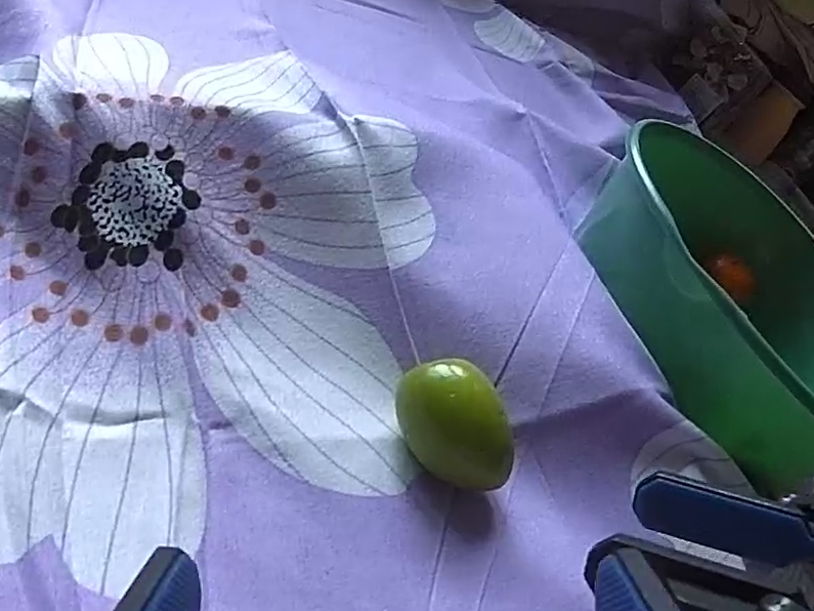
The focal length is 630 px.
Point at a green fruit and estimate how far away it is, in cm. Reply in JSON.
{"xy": [456, 423], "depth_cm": 18.7}
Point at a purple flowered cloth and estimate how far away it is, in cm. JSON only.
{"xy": [95, 215], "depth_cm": 18.2}
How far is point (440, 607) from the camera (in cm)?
17.5
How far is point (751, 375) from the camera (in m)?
0.21
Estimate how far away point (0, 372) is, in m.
0.15
